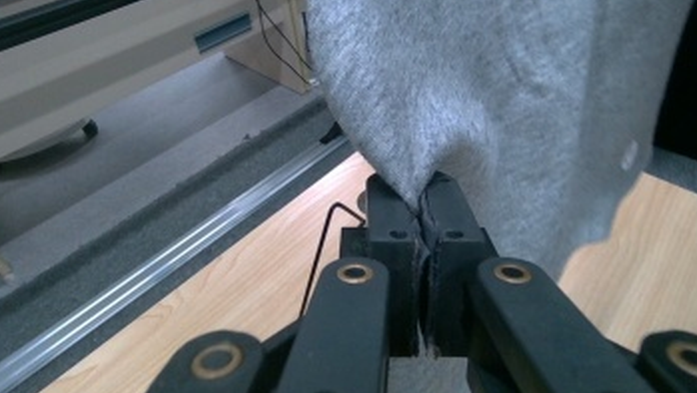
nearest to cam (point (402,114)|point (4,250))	point (402,114)
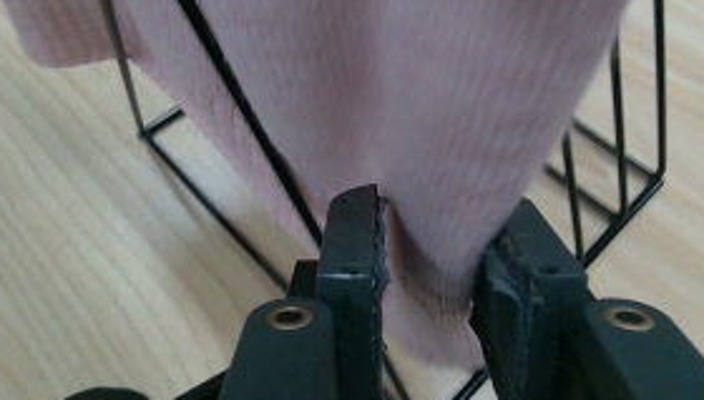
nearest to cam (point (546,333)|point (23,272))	point (546,333)
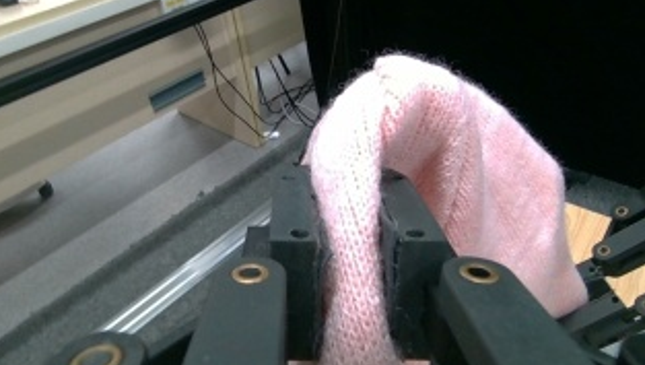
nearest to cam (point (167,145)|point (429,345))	point (429,345)
